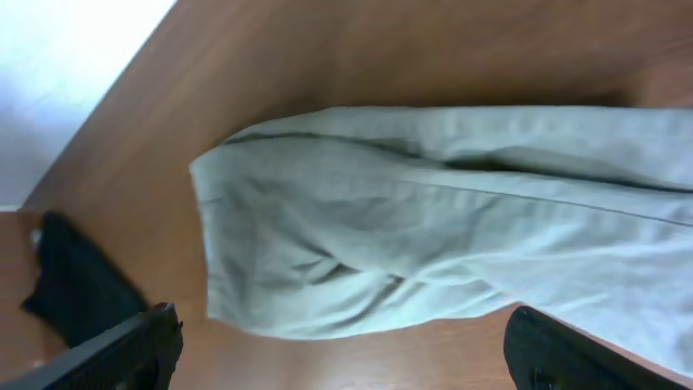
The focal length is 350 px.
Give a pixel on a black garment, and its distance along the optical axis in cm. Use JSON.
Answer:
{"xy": [70, 283], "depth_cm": 75.1}

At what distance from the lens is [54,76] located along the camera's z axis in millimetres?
579

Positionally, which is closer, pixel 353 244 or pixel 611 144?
pixel 611 144

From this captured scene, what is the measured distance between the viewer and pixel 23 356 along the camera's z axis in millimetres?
864

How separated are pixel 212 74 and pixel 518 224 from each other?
42.7 centimetres

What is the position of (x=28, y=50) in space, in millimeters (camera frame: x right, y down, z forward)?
(-470, -214, 521)

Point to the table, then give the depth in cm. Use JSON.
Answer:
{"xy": [324, 54], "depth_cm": 38.4}

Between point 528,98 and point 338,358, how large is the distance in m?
0.317

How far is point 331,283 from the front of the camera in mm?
369

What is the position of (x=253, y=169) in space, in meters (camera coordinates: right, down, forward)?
(-0.106, -0.029, 0.418)

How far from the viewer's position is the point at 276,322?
40.4 centimetres

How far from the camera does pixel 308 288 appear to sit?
38.3cm

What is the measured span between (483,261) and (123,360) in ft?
0.902

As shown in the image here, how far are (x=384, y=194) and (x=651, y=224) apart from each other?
0.198 m

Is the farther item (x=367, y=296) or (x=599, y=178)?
(x=367, y=296)

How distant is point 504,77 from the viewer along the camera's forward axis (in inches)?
11.33

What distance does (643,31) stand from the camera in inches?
9.43

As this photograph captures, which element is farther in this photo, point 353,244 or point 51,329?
point 51,329

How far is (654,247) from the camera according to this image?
23.9 centimetres
